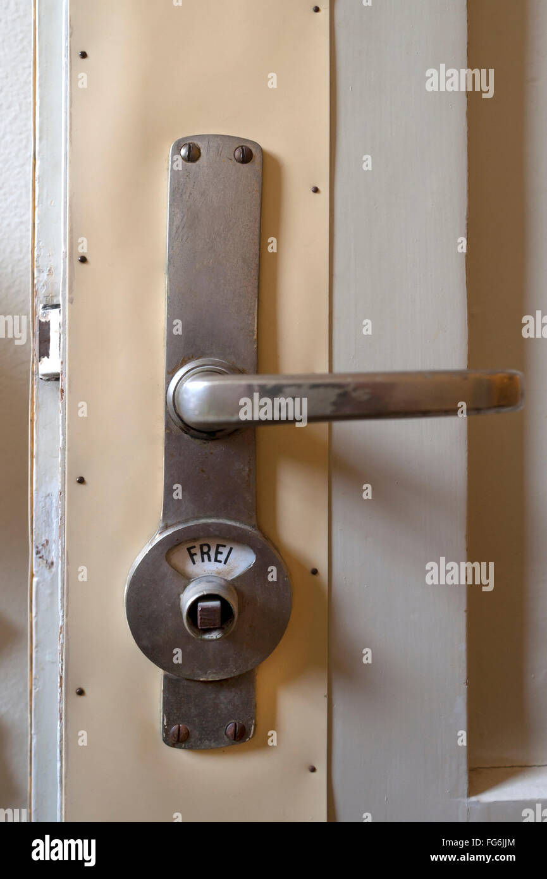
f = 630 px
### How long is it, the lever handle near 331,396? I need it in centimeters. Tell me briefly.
I make the lever handle near 331,396 about 12.3 cm.

